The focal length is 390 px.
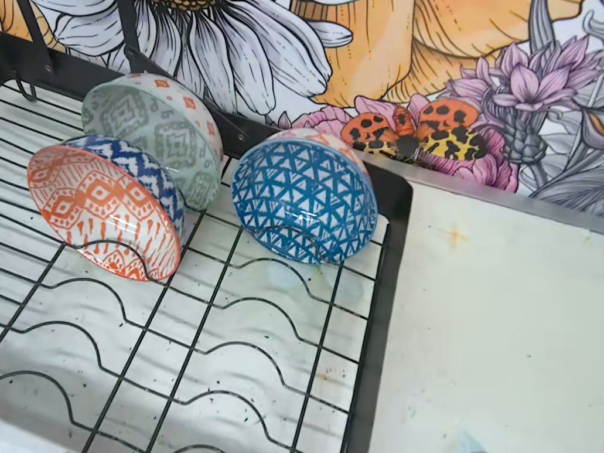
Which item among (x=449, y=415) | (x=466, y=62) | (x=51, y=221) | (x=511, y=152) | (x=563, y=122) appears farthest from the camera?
(x=511, y=152)

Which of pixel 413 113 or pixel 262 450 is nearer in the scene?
pixel 262 450

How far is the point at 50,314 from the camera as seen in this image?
0.276 m

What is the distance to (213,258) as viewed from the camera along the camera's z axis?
320 millimetres

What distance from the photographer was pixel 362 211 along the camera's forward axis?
32.1 centimetres

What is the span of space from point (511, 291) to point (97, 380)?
1.199ft

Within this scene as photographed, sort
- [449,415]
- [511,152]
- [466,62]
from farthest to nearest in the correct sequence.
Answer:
[511,152]
[466,62]
[449,415]

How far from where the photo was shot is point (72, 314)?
277 millimetres

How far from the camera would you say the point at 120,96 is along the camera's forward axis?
0.921ft

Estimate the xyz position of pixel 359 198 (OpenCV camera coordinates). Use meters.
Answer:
(0.045, -0.019, 0.328)

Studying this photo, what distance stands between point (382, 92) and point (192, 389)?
1.033 ft

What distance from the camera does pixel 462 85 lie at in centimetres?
39.2

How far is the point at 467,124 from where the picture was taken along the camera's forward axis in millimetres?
425

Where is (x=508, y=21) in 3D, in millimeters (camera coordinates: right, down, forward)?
(164, -152, 343)

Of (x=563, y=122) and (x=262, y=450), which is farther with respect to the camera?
(x=563, y=122)

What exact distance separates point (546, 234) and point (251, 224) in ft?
1.026

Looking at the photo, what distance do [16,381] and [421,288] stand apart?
33.4 cm

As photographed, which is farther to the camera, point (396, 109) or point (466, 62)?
point (396, 109)

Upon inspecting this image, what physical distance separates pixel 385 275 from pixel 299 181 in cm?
10.6

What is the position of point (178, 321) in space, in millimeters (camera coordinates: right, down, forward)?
(-94, 68, 289)

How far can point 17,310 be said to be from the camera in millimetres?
274

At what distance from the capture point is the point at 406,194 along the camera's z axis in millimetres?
336

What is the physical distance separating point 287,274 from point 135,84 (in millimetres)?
175
